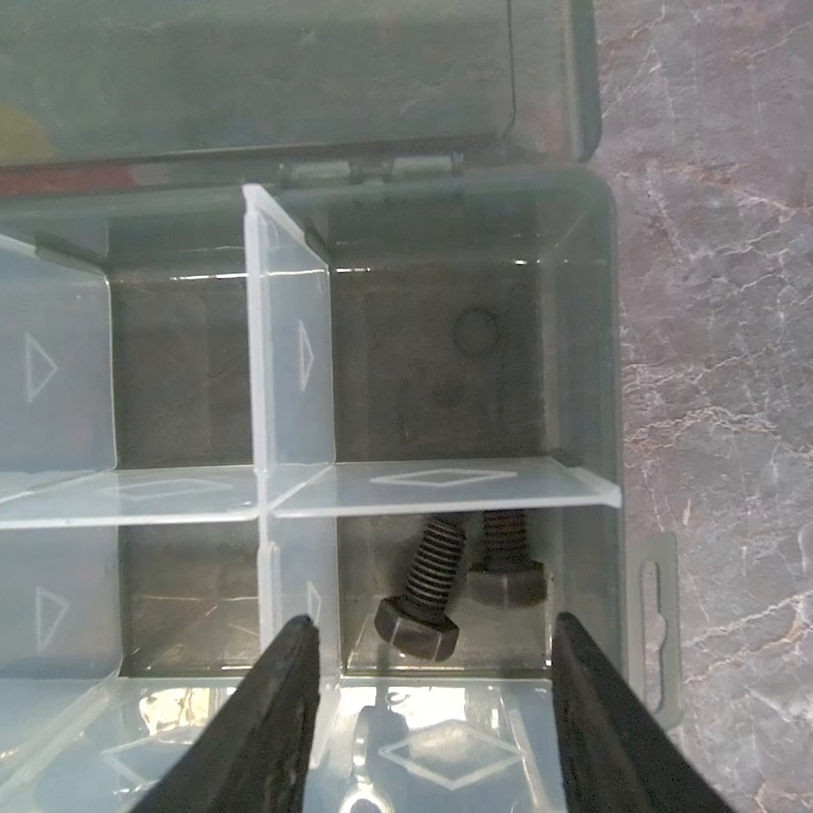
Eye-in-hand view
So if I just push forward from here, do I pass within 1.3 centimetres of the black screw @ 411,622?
No.
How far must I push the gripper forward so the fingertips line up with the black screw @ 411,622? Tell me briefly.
2.7 centimetres.
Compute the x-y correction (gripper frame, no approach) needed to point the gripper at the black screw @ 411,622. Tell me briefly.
You'd move 0.5 centimetres left and 2.6 centimetres down.
